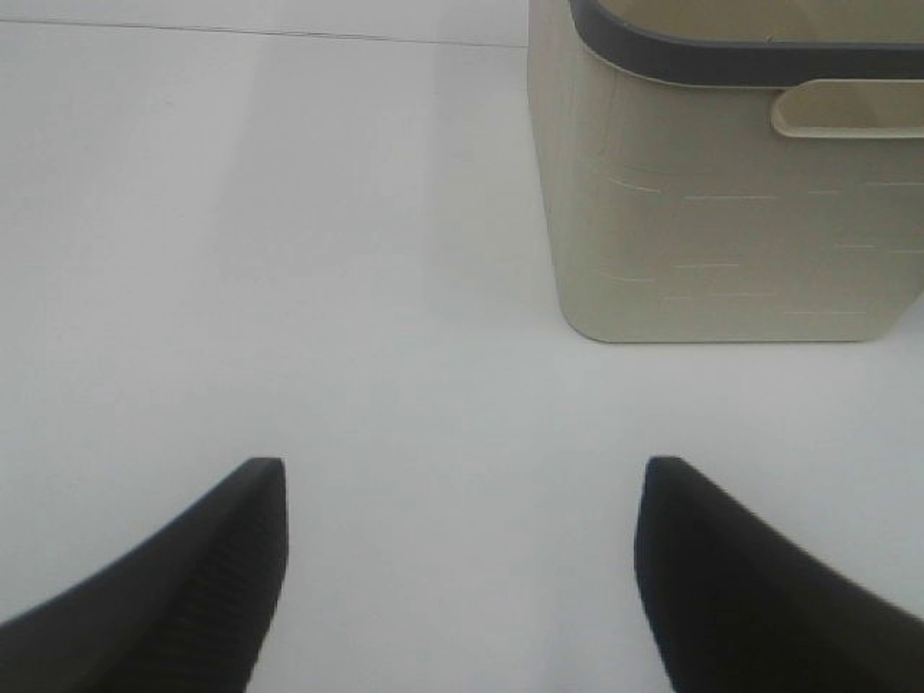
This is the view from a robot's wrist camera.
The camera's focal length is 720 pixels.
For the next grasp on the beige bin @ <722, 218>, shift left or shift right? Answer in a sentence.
In the photo, the beige bin @ <722, 218> is found to the right of the gripper.
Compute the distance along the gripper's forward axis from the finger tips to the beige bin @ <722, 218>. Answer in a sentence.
Projected onto the approach axis, the distance from the fingertips to the beige bin @ <722, 218> comes to 0.267 m.
